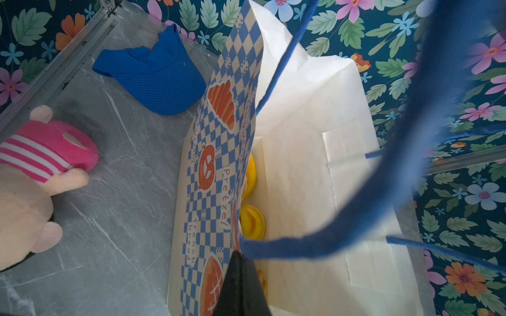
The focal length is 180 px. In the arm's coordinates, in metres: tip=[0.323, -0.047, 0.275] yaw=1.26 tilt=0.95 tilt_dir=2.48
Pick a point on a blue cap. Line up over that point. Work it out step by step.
Blue cap: at (159, 75)
Spot straight below the gripper: (206, 253)
Error right in the image ~ -0.082 m
Error up in the image ~ 0.300 m
Image right, in the arm's axes = (cos(yaw), sin(yaw)) = (cos(1.26), sin(1.26)) = (0.306, 0.952)
Image up, in the arm's axes = (-sin(yaw), cos(yaw)) = (-0.952, 0.306)
Move = error right * image right + error up * image up = -0.082 * (0.306, 0.952) + 0.300 * (-0.952, 0.306) = (-0.311, 0.014) m
New position = tip + move = (0.323, -0.047) + (-0.311, 0.014) = (0.012, -0.033) m
Length of the move = sqrt((-0.311)**2 + 0.014**2) = 0.311 m
Lined up before the move (within 0.02 m)? 0.311 >= 0.02, so no
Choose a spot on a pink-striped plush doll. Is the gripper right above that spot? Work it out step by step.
Pink-striped plush doll: at (50, 154)
Spot straight below the gripper: (206, 253)
Error right in the image ~ -0.178 m
Error up in the image ~ 0.107 m
Image right, in the arm's axes = (cos(yaw), sin(yaw)) = (cos(1.26), sin(1.26)) = (0.306, 0.952)
Image up, in the arm's axes = (-sin(yaw), cos(yaw)) = (-0.952, 0.306)
Move = error right * image right + error up * image up = -0.178 * (0.306, 0.952) + 0.107 * (-0.952, 0.306) = (-0.156, -0.137) m
New position = tip + move = (0.323, -0.047) + (-0.156, -0.137) = (0.167, -0.184) m
Length of the move = sqrt((-0.156)**2 + (-0.137)**2) = 0.208 m
Lined up (within 0.02 m)? 0.208 >= 0.02, so no
